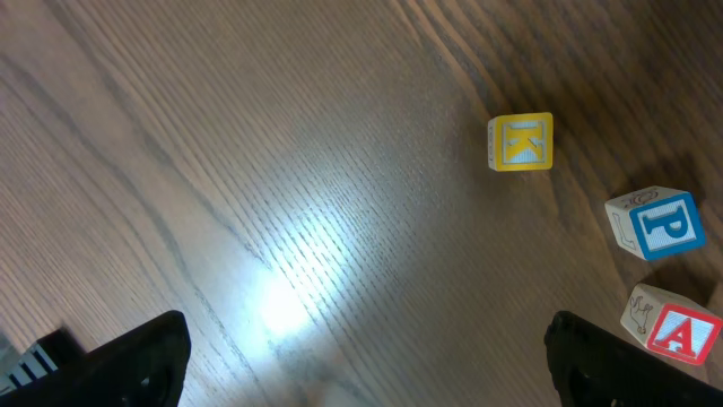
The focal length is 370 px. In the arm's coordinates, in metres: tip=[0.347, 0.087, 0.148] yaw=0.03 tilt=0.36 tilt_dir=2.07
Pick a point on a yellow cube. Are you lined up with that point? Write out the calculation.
Yellow cube: pixel (517, 131)
Going straight down, the gripper lands at: (402, 223)
Gap right in the image ~ 0.064 m
Gap up in the image ~ 0.059 m
Image right, in the arm's axes = (cos(yaw), sin(yaw)) = (cos(0.03), sin(0.03)) = (1.000, 0.030)
Image up, in the arm's axes = (-sin(yaw), cos(yaw)) = (-0.030, 1.000)
Move = gap right * image right + gap up * image up = 0.064 * (1.000, 0.030) + 0.059 * (-0.030, 1.000) = (0.062, 0.061) m
Target = tip + move = (0.347, 0.087) + (0.062, 0.061) = (0.409, 0.148) m
Length of the move = sqrt(0.062**2 + 0.061**2) = 0.087 m
Lined up (within 0.02 m)? 0.087 >= 0.02, so no
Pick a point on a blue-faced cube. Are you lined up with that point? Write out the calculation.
Blue-faced cube: pixel (653, 218)
Going straight down, the gripper lands at: (402, 223)
Gap right in the image ~ 0.135 m
Gap up in the image ~ 0.015 m
Image right, in the arm's axes = (cos(yaw), sin(yaw)) = (cos(0.03), sin(0.03)) = (1.000, 0.030)
Image up, in the arm's axes = (-sin(yaw), cos(yaw)) = (-0.030, 1.000)
Move = gap right * image right + gap up * image up = 0.135 * (1.000, 0.030) + 0.015 * (-0.030, 1.000) = (0.135, 0.019) m
Target = tip + move = (0.347, 0.087) + (0.135, 0.019) = (0.482, 0.106) m
Length of the move = sqrt(0.135**2 + 0.019**2) = 0.136 m
Lined up (within 0.02 m)? 0.136 >= 0.02, so no
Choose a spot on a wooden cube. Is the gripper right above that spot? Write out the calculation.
Wooden cube: pixel (669, 322)
Going straight down, the gripper lands at: (402, 223)
Gap right in the image ~ 0.149 m
Gap up in the image ~ -0.042 m
Image right, in the arm's axes = (cos(yaw), sin(yaw)) = (cos(0.03), sin(0.03)) = (1.000, 0.030)
Image up, in the arm's axes = (-sin(yaw), cos(yaw)) = (-0.030, 1.000)
Move = gap right * image right + gap up * image up = 0.149 * (1.000, 0.030) + (-0.042) * (-0.030, 1.000) = (0.150, -0.038) m
Target = tip + move = (0.347, 0.087) + (0.150, -0.038) = (0.497, 0.049) m
Length of the move = sqrt(0.150**2 + (-0.038)**2) = 0.155 m
Lined up (within 0.02 m)? 0.155 >= 0.02, so no
